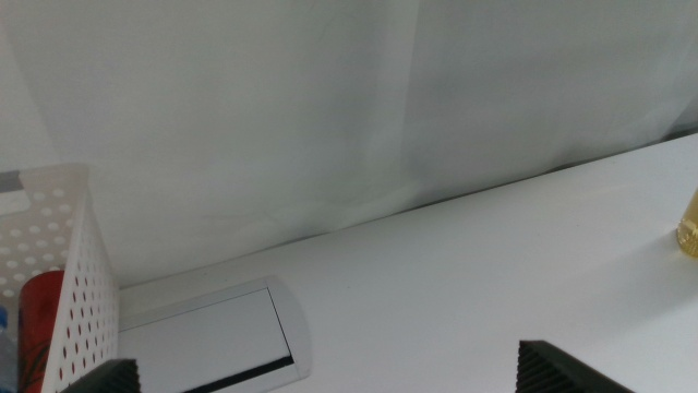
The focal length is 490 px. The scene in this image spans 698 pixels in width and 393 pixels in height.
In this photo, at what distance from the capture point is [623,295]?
18.55 inches

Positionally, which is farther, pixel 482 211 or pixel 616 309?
pixel 482 211

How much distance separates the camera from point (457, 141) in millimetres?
533

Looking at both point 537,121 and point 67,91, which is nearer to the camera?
point 67,91

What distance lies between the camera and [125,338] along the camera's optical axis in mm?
456

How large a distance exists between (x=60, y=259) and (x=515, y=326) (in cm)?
40.9

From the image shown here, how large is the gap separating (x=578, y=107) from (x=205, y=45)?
0.441 metres

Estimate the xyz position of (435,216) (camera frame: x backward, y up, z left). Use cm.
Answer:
(-57.3, -2.3, -10.2)

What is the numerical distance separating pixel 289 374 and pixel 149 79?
0.877 ft

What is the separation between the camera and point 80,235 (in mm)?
370

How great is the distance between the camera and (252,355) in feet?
1.458

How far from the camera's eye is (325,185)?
1.644 feet

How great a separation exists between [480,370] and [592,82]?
36.0 cm

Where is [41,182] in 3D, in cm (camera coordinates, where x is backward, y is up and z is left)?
(-39.1, 1.1, 24.1)

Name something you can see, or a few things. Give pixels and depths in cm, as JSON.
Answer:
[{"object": "red can", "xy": [39, 326], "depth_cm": 38.2}]

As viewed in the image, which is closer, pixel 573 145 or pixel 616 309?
pixel 616 309

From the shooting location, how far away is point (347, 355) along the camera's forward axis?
0.445 meters

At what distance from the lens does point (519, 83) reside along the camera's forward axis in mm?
518
